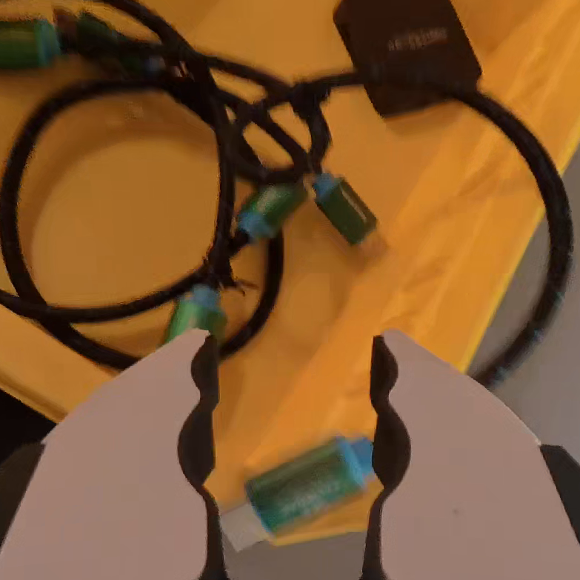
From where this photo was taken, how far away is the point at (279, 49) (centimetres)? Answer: 29.3 centimetres
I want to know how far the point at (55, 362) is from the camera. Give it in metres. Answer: 0.175 metres
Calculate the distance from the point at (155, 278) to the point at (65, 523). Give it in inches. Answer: 6.7 inches
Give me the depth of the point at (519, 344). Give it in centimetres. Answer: 17.6 centimetres
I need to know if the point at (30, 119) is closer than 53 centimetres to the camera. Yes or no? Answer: yes
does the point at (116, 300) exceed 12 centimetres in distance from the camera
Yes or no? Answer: yes
